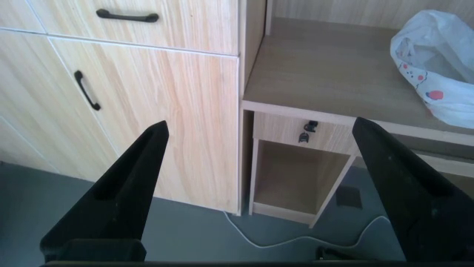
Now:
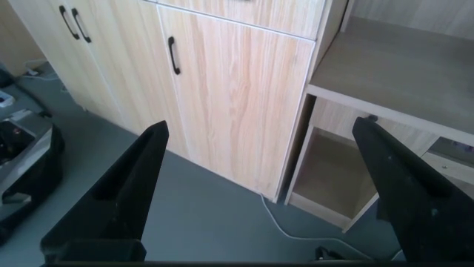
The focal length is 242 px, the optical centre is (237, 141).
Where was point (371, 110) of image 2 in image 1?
[309, 116]
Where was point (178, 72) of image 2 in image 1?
[97, 107]
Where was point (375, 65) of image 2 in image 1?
[305, 67]
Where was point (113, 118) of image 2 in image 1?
[38, 165]
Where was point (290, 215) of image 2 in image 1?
[257, 224]
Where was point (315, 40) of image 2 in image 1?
[238, 55]
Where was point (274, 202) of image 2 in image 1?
[238, 215]
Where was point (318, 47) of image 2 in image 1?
[244, 61]
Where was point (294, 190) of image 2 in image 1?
[255, 200]
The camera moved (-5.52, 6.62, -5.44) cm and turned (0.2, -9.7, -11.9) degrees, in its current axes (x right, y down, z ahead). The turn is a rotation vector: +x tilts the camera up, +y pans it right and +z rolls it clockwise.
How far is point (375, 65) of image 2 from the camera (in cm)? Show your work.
In image 1: (305, 67)
Lens distortion: small
Corrected for the turn = (305, 67) rotated by (-0.2, 9.7, 11.9) degrees = (367, 84)
Parallax in y = 84 - 65 = 19 px
Pixels from centre = 84 - 141 = -57 px
Depth = (focal length * move down - pixels from centre * move ahead) / parallax = (242 * 6.62 - (-57) * (-5.44)) / 19 = (1602.04 - 310.08) / 19 = 1291.96 / 19 = 68.0 cm
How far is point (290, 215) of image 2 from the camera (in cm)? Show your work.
In image 1: (257, 224)
Lens distortion: small
Corrected for the turn = (257, 224) rotated by (-0.2, 9.7, 11.9) degrees = (281, 234)
Parallax in y = 234 - 215 = 19 px
Pixels from centre = 234 - 141 = 93 px
Depth = (focal length * move down - pixels from centre * move ahead) / parallax = (242 * 6.62 - 93 * (-5.44)) / 19 = (1602.04 - (-505.92)) / 19 = 2107.96 / 19 = 110.9 cm
